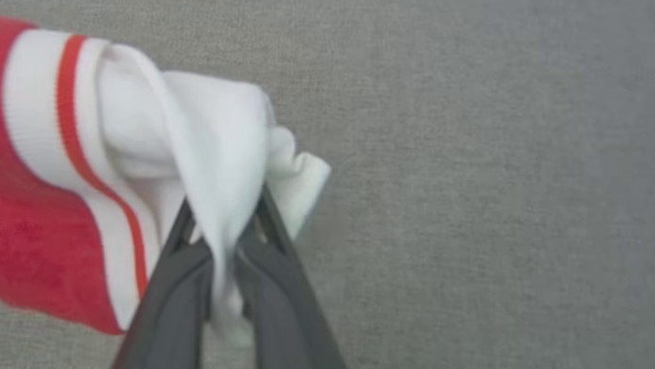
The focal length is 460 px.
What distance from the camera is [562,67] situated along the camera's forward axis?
10.99 inches

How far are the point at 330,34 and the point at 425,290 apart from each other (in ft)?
0.481

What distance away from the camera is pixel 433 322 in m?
0.211

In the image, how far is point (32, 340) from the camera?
7.08 inches

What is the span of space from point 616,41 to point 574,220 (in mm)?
124

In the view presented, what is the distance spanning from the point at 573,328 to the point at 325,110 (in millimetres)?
145

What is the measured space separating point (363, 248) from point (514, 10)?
17.9 centimetres

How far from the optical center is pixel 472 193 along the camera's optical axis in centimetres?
23.7

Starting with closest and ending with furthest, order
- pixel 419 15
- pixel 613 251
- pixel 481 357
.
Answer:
1. pixel 481 357
2. pixel 613 251
3. pixel 419 15

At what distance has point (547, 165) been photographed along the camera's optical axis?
0.250 m

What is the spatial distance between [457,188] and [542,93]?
7.9cm

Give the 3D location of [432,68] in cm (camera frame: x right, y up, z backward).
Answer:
(5.6, 6.4, -26.5)

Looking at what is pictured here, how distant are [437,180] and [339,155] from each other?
4.8cm

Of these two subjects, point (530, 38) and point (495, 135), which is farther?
point (530, 38)

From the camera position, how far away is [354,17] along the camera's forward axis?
0.273 meters

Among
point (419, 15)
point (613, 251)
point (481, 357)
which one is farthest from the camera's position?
point (419, 15)

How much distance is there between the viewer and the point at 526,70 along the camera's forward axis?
274 millimetres

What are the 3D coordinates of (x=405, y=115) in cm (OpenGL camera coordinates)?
(3.9, 3.6, -24.8)

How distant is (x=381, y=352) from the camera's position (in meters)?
0.203

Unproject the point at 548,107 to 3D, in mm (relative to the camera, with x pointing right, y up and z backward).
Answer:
(113, 41, -266)

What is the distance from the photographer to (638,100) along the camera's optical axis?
27.8 cm

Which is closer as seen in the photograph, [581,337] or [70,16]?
[581,337]

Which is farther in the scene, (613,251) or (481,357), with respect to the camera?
(613,251)
